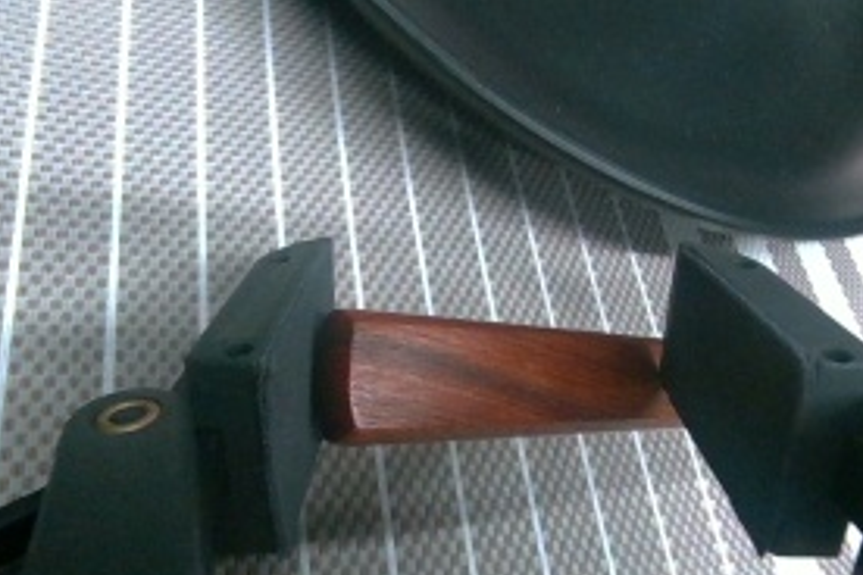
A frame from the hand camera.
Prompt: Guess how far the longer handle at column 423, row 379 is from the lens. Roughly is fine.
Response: about 8 centimetres

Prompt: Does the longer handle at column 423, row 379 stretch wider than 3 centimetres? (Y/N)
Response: N

